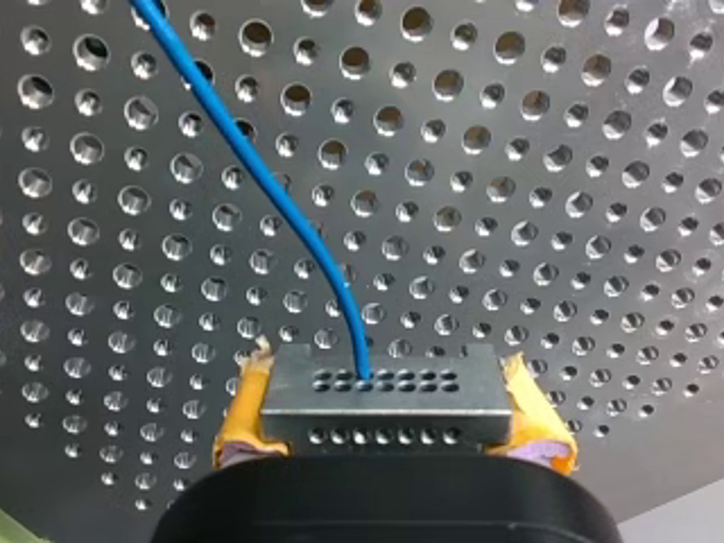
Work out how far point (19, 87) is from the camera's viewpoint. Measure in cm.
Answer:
Its depth is about 19.2 cm.
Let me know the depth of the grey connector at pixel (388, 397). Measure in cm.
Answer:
11.0 cm.
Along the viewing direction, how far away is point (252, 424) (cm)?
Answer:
Looks like 11.0 cm.
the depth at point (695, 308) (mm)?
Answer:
Looks like 260 mm.
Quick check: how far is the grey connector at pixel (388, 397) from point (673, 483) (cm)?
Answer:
Around 26.4 cm.
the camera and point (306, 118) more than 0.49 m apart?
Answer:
nope
